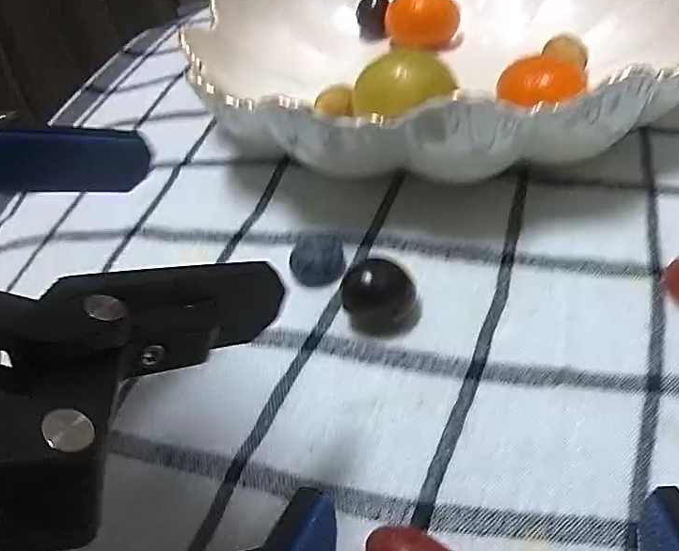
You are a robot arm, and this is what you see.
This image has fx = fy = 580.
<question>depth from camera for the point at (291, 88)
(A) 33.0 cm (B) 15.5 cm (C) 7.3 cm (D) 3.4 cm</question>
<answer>(A)</answer>
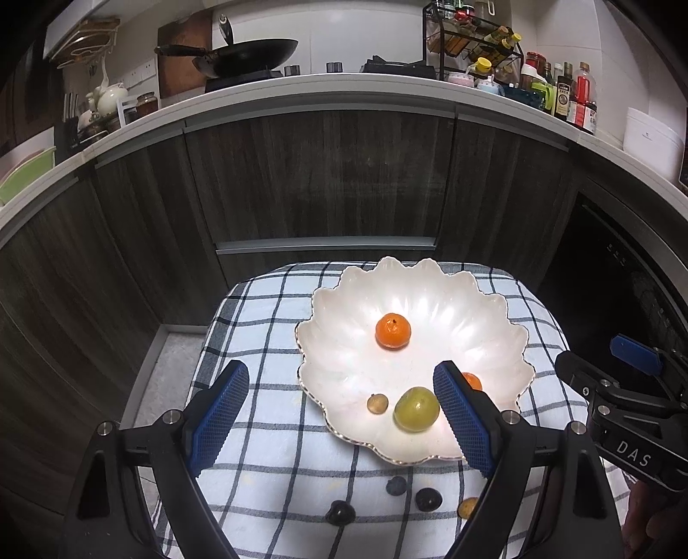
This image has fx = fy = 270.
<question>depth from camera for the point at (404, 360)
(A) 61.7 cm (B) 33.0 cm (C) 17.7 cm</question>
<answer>(B)</answer>
